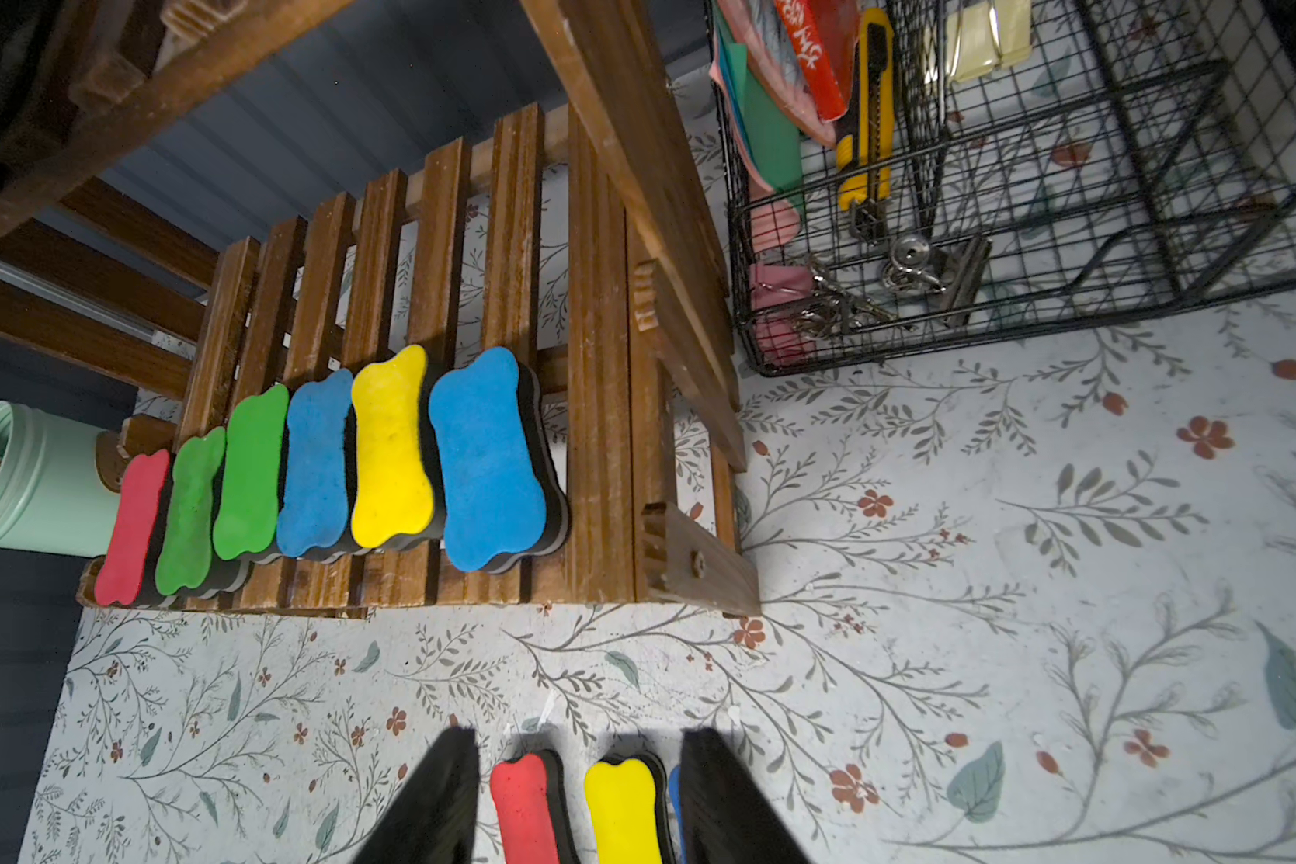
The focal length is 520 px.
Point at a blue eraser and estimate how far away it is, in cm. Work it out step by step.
Location: (314, 499)
Edges: (310, 550), (327, 376)
Span in pixels = √((327 - 310)² + (550 - 376)²) = 175 px
Actual span ≈ 7.0 cm
Distance from the camera = focal length × actual span / span in pixels = 520 × 7.0 / 175 = 20.8 cm
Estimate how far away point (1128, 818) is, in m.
0.21
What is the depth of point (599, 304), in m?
0.20
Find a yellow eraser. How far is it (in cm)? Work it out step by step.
Location: (624, 797)
Edges: (597, 851), (660, 843)
Span in pixels = √((660 - 597)² + (851 - 843)²) = 64 px
Actual span ≈ 3.3 cm
Distance from the camera = focal length × actual span / span in pixels = 520 × 3.3 / 64 = 26.8 cm
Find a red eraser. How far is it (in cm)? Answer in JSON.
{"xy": [117, 587], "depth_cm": 25.1}
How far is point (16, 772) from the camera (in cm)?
53.6
